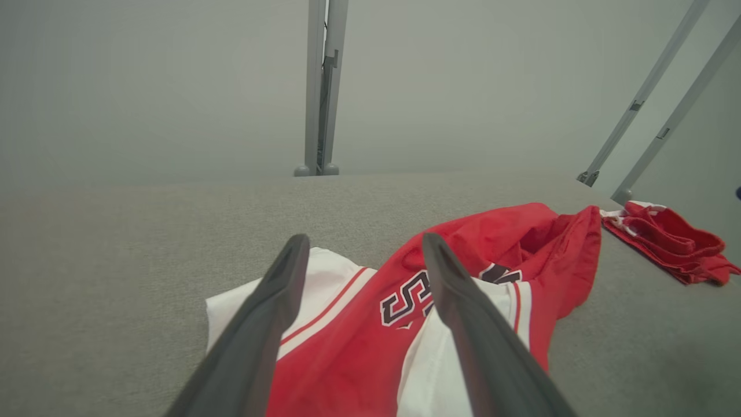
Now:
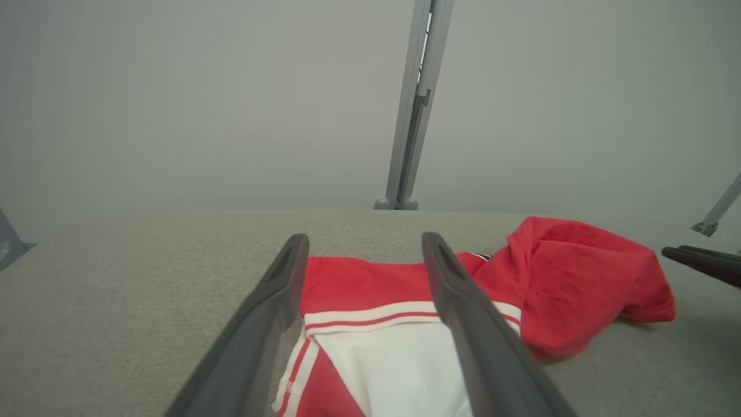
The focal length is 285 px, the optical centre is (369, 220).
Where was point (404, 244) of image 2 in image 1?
[310, 209]
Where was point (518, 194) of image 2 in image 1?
[433, 155]
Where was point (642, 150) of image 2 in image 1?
[536, 109]
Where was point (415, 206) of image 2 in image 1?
[337, 171]
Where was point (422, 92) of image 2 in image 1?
[330, 53]
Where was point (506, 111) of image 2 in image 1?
[415, 73]
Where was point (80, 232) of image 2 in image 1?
out of view
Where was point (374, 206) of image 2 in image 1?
[294, 173]
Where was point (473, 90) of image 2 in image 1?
[381, 52]
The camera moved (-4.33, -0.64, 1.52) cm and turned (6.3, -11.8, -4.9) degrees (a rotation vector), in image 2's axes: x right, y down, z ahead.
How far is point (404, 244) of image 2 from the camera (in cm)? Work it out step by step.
In image 1: (310, 209)
Lens distortion: small
Corrected for the turn = (310, 209) rotated by (-6.3, 11.8, 4.9) degrees = (369, 238)
Shift in x = 369 - 404 = -35 px
Pixels from centre = 369 - 369 = 0 px
Depth = (focal length * move right - pixels from centre * move ahead) / shift = (285 * (-4.33) - 0 * 1.52) / (-35) = (-1234.05 - 0) / (-35) = -1234.05 / (-35) = 35.3 cm
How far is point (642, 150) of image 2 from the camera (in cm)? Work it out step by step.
In image 1: (536, 109)
Lens distortion: too large to triangulate
Depth by eye ≈ 72.2 cm
